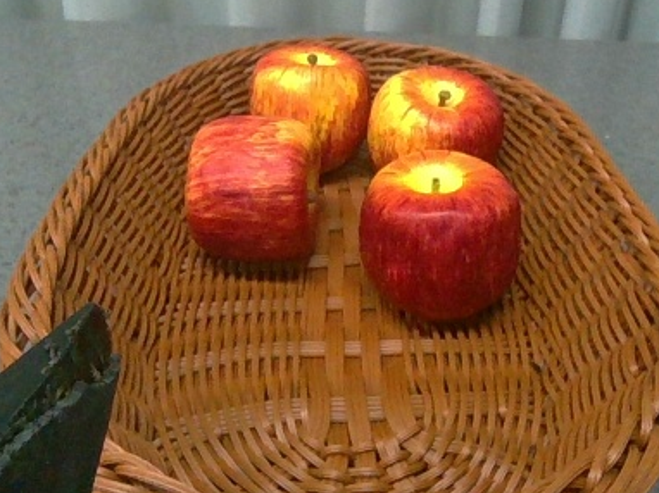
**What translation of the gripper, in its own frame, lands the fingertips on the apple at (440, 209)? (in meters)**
right 0.036, down 0.077 and forward 0.143

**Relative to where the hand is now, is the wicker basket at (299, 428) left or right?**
left

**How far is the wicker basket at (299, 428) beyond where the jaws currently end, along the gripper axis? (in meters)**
0.092

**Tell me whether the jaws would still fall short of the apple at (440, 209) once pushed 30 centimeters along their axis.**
No.

